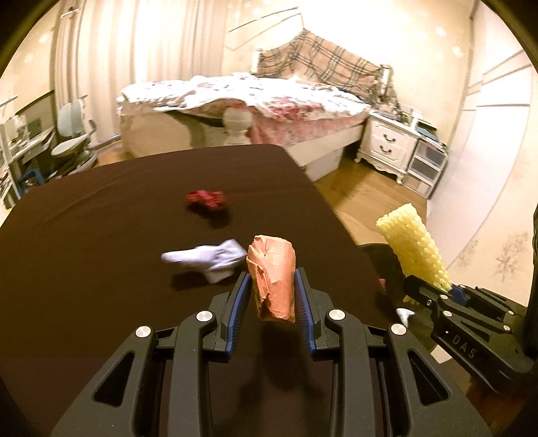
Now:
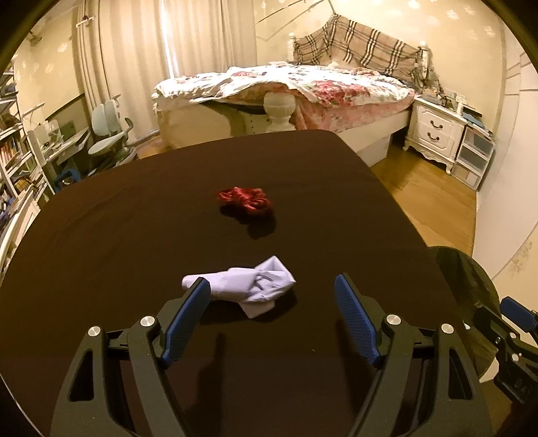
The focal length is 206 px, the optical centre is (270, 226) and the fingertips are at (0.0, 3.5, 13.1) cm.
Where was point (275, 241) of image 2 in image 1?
[231, 231]
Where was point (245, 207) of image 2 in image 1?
[206, 205]
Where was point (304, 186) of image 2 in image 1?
[255, 192]
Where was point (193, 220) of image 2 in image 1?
[163, 216]
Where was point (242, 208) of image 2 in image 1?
[204, 206]
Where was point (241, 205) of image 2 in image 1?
[203, 204]
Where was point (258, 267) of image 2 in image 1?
[220, 245]
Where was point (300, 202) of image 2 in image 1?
[250, 203]
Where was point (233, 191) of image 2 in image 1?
[198, 193]
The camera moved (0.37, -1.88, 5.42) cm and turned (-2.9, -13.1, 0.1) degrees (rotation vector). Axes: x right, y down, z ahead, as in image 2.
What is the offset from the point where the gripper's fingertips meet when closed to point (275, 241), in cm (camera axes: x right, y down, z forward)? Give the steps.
Same point in image 1: (231, 231)
Lens distortion: small
Corrected for the turn = (231, 231) rotated by (2.9, 13.1, -0.1) degrees = (279, 221)
Disparity in y = 221 − 241 = -20 px
Pixels from centre = 221 − 226 = -5 px
Depth = (focal length × move down − pixels from centre × move ahead) / disparity = (206 × (-1.88) − (-5) × 5.42) / (-20) = (-387.28 − (-27.1)) / (-20) = -360.18 / (-20) = 18.0 cm
Right of the camera = (x − centre x) × depth / focal length = (275 − 270) × 18.0 / 206 = 0.4 cm
Down from the camera = (y − centre y) × depth / focal length = (241 − 226) × 18.0 / 206 = 1.3 cm
Offset = (right, down, depth) − fingertips = (0.4, 1.3, 18.0) − (0.0, 3.5, 13.1) = (0.4, -2.2, 4.9) cm
If I closed now, would that point be between the fingertips? no
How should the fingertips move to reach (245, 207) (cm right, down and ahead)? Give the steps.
Same point in image 1: (206, 205)
Lens distortion: too large to triangulate
Depth ≈ 17.9 cm
Right of the camera = (x − centre x) × depth / focal length = (245 − 270) × 17.9 / 206 = -2.2 cm
Down from the camera = (y − centre y) × depth / focal length = (207 − 226) × 17.9 / 206 = -1.7 cm
Offset = (right, down, depth) − fingertips = (-2.2, -1.7, 17.9) − (0.0, 3.5, 13.1) = (-2.2, -5.2, 4.8) cm
If I closed now, would that point be between the fingertips? no
